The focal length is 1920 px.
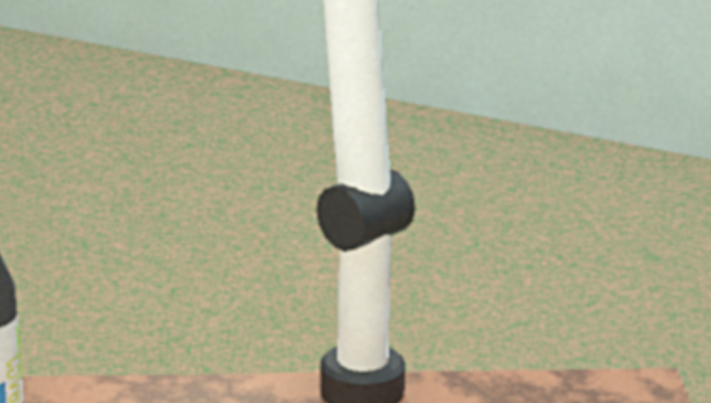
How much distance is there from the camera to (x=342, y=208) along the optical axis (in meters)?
1.499

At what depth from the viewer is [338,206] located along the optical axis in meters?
1.502

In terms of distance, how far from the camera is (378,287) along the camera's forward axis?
1532mm

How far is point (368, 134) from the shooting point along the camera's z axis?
148.4 cm
